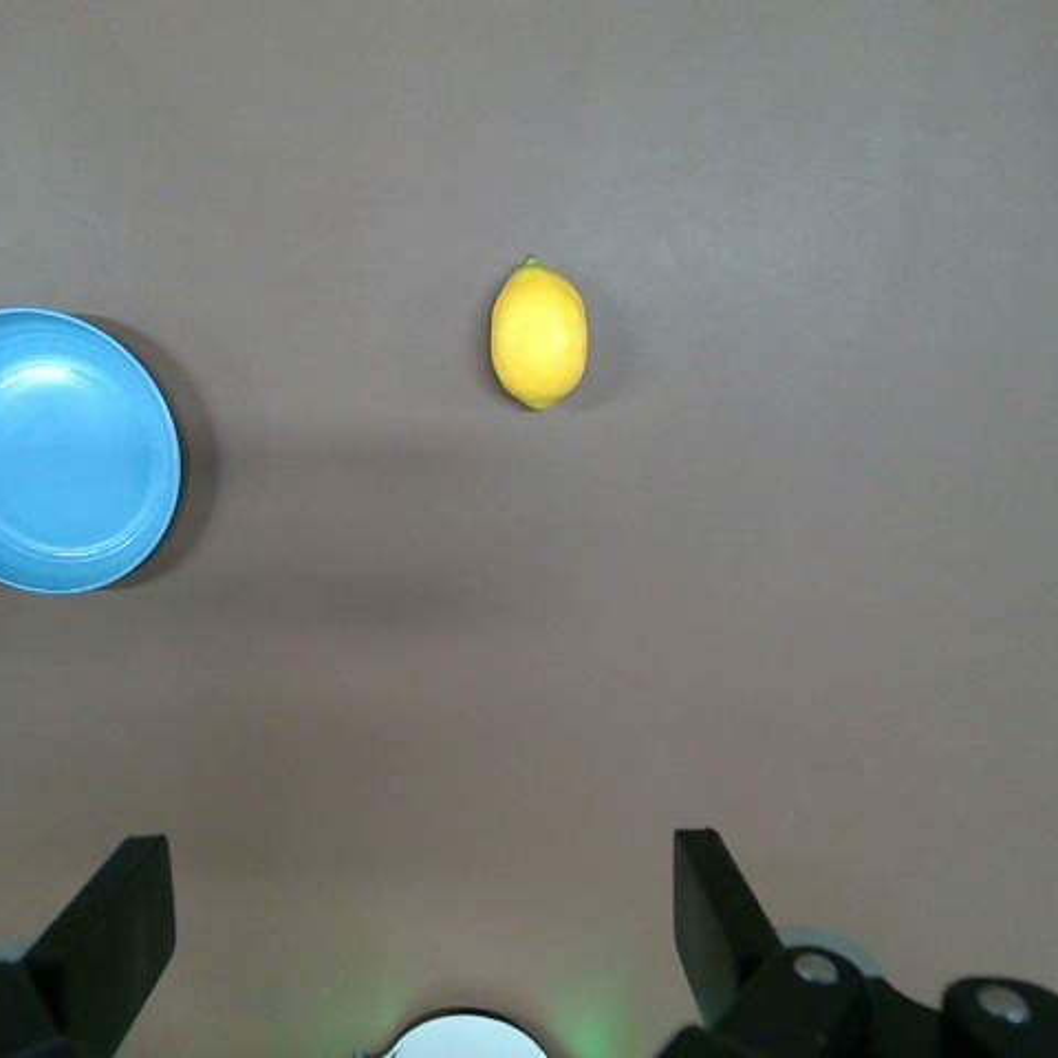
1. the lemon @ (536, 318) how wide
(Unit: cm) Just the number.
5.6
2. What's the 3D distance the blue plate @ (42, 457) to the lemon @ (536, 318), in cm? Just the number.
36.3
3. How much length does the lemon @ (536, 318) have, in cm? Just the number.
8.9
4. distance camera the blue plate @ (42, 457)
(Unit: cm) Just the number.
60.1
